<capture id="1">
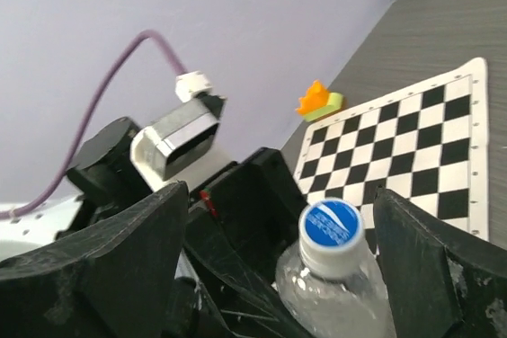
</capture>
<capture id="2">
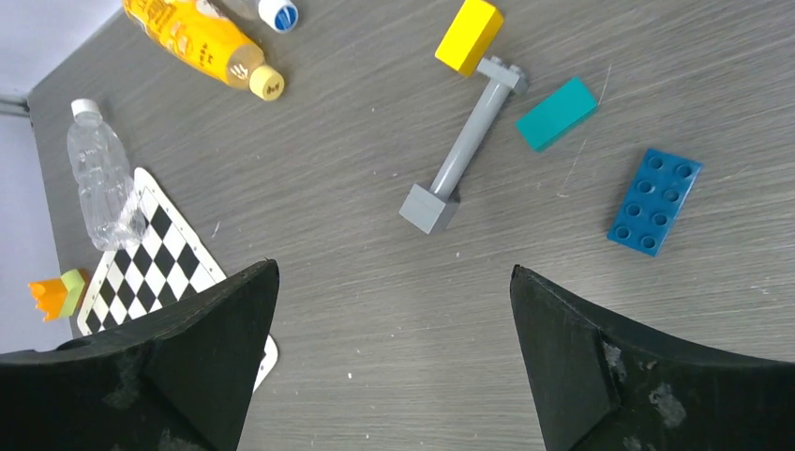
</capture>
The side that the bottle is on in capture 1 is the right.
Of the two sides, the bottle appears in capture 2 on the left.
